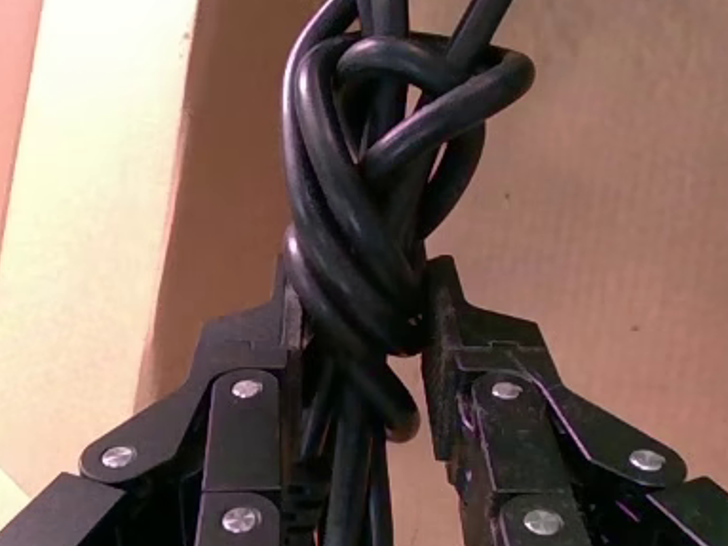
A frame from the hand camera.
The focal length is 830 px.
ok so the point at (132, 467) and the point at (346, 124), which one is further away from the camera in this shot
point at (346, 124)
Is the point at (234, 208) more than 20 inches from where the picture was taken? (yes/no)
no
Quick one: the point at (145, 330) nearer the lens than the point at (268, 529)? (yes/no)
no
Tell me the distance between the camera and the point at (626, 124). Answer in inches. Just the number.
8.6
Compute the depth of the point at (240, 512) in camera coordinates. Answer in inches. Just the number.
3.7
